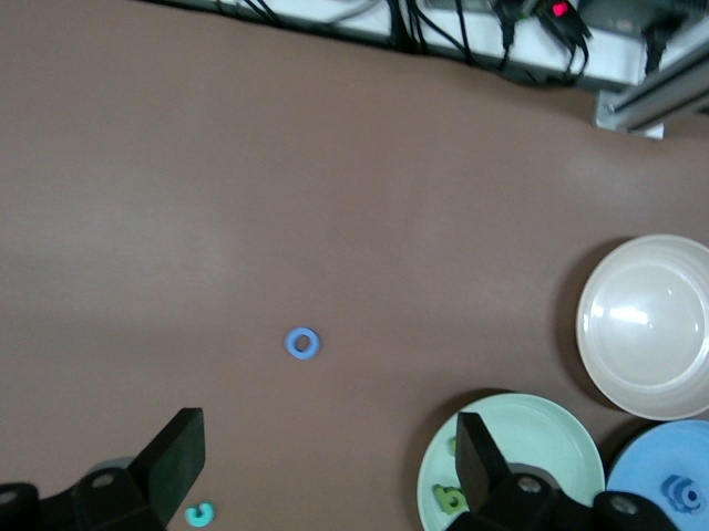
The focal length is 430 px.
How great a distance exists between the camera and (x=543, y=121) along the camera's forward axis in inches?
19.08

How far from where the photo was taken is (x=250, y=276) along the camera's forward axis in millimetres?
453

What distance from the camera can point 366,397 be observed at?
17.96 inches

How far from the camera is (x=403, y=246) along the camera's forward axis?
1.529 ft

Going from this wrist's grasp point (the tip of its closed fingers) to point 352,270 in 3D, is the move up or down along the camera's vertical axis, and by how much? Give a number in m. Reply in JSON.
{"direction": "up", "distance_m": 0.062}

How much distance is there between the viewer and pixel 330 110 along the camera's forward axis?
466 mm

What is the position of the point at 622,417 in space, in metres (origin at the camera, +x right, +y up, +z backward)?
(0.296, -0.165, -0.477)

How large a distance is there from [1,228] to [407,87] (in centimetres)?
45.0

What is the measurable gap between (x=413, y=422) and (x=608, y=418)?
221 mm

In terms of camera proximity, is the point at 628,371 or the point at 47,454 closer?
the point at 47,454

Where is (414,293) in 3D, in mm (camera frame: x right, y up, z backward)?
(61, -25, -464)

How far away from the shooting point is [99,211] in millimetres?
444

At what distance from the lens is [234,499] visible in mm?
442

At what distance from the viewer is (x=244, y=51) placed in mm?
462

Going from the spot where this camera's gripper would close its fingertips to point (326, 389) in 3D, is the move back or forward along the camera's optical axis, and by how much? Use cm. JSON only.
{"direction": "forward", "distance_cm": 28.9}

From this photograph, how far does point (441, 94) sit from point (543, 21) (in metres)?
0.145

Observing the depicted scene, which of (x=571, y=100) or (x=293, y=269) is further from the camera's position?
(x=571, y=100)

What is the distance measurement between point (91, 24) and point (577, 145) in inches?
21.54

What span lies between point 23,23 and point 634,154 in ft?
2.231

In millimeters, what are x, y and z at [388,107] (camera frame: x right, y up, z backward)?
(33, 179, -471)

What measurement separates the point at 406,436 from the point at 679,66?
44.0 centimetres

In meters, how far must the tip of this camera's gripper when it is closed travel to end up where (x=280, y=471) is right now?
0.327

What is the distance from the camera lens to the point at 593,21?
485mm

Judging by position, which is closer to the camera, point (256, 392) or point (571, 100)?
point (256, 392)

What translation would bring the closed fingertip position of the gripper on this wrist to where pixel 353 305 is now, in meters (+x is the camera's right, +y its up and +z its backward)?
(0.006, 0.024, -0.295)
